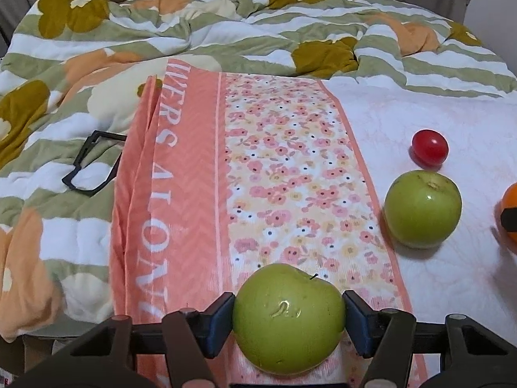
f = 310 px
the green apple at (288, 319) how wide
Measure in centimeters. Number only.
4.9
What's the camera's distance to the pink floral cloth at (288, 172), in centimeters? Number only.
22.9
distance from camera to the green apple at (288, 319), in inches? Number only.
4.7
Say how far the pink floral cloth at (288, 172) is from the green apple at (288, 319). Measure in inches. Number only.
5.3
